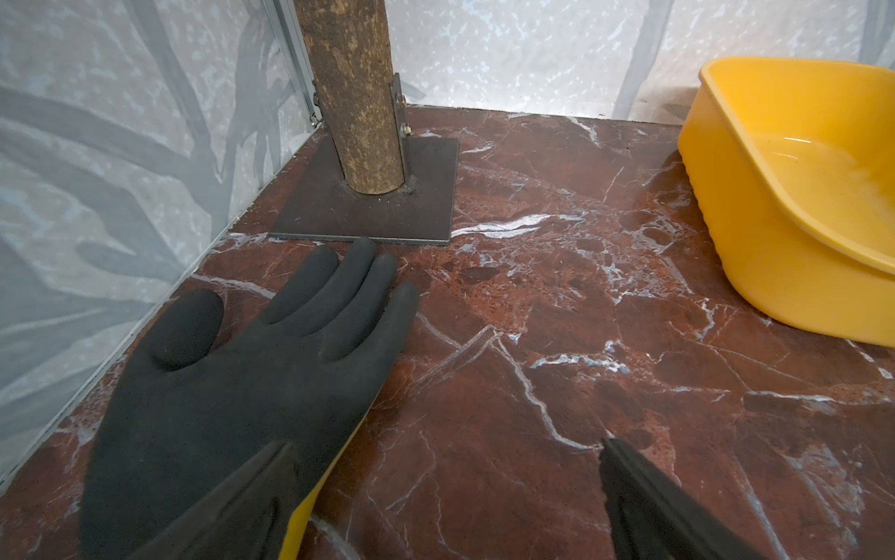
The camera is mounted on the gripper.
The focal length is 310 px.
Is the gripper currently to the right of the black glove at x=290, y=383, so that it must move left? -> yes
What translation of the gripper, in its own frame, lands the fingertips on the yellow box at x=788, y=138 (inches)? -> The move is 12.8 inches to the right, 2.5 inches up and 10.2 inches forward.
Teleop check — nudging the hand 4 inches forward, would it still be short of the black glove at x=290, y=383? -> no
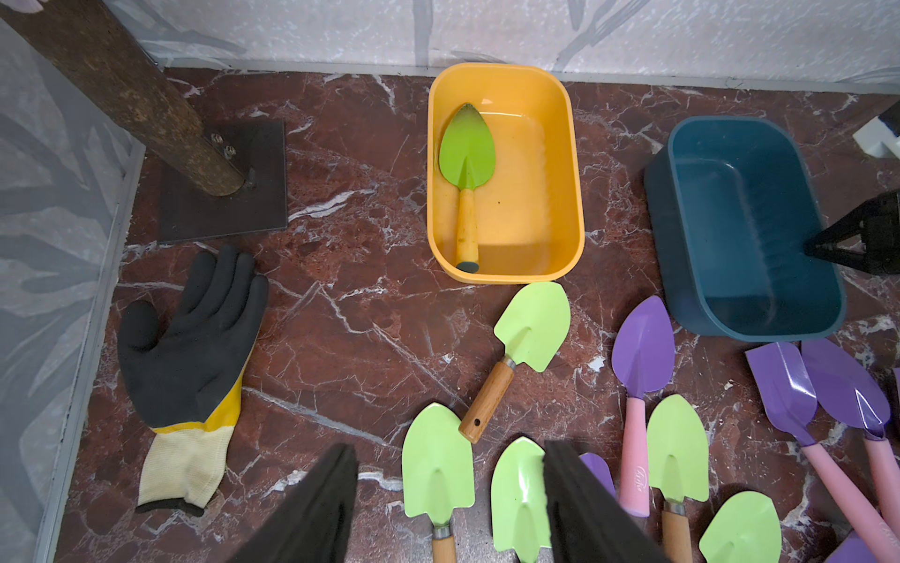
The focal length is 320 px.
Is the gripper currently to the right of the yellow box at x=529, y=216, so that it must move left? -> no
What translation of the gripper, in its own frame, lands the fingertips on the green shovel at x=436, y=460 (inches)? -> The move is 0.5 inches to the left, 8.5 inches down and 5.9 inches forward.
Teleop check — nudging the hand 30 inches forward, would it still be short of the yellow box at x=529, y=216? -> no
